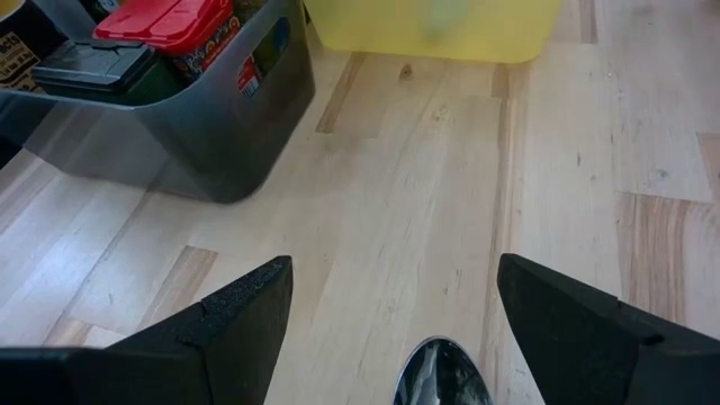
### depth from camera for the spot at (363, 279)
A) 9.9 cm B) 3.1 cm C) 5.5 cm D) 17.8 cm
D

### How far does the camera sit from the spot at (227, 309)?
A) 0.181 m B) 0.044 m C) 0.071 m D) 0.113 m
C

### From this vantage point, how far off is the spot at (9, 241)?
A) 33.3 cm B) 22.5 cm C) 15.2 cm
B

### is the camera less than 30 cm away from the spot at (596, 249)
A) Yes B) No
A

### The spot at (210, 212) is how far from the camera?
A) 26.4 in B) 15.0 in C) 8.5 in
C

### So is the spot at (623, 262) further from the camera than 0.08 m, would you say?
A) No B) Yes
B

